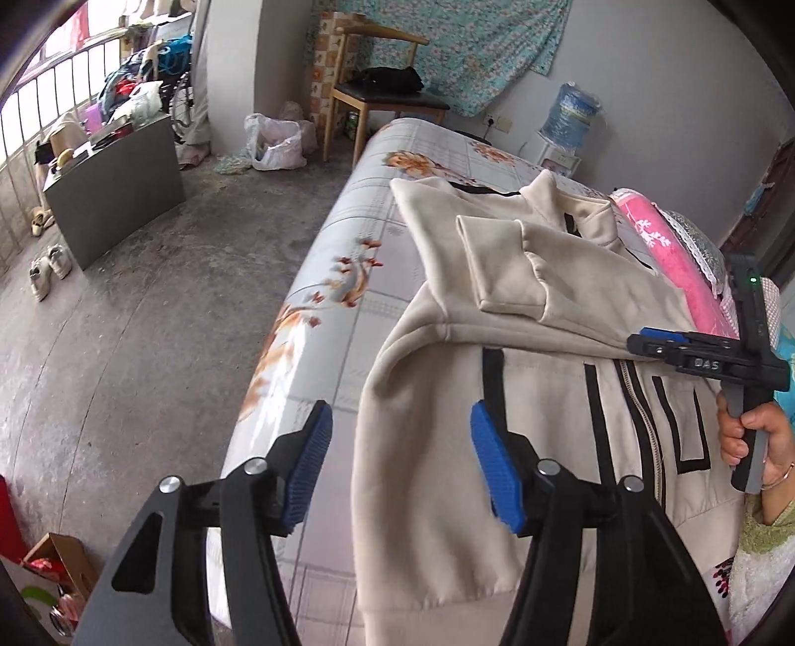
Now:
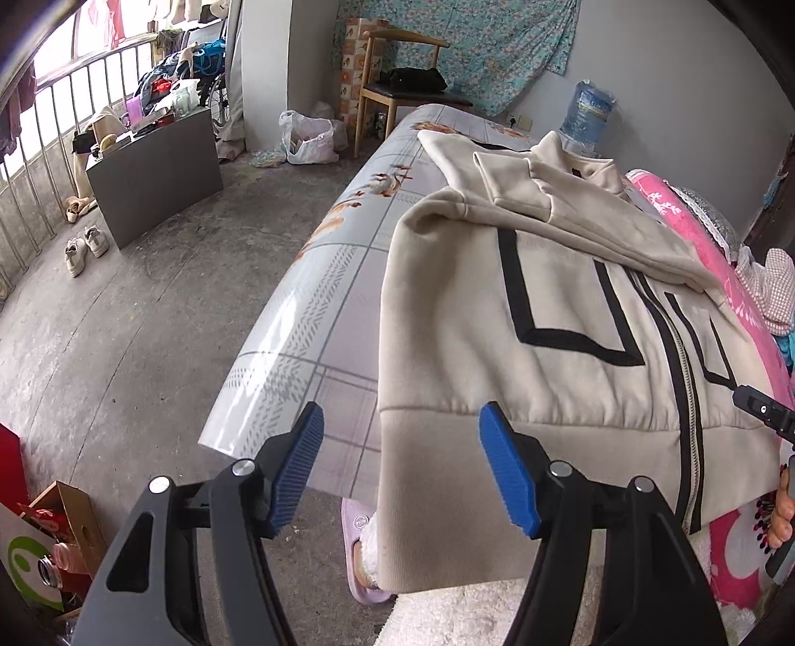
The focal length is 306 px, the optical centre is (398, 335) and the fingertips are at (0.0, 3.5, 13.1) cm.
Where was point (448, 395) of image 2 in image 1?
[421, 596]
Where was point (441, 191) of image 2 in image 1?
[418, 307]
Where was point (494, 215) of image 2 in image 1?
[479, 332]
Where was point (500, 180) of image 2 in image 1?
[488, 265]
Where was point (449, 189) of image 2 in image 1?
[427, 299]
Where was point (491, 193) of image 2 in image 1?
[478, 292]
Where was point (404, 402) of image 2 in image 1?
[382, 607]
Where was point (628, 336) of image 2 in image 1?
[607, 461]
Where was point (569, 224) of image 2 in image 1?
[564, 323]
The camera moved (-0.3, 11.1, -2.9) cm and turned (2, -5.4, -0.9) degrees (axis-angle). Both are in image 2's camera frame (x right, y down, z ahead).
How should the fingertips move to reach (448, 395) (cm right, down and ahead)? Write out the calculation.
Match in image 1: (421, 596)
Lens distortion: too large to triangulate
Estimated depth: about 14.2 cm
Right of the camera = (x - centre x) * depth / focal length = (448 - 398) * 14.2 / 306 = 2.3 cm
Down from the camera = (y - centre y) * depth / focal length = (395 - 335) * 14.2 / 306 = 2.8 cm
Offset = (right, down, depth) - fingertips = (2.3, 2.8, 14.2) - (0.0, 3.5, 13.1) = (2.3, -0.7, 1.1) cm
Between the fingers? maybe
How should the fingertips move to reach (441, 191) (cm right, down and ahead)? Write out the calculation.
Match in image 1: (418, 307)
Lens distortion: too large to triangulate
Estimated depth: about 23.5 cm
Right of the camera: about 3.7 cm
Down from the camera: about -12.1 cm
Offset = (right, down, depth) - fingertips = (3.7, -12.1, 23.5) - (0.0, 3.5, 13.1) = (3.7, -15.6, 10.4) cm
Between the fingers? no
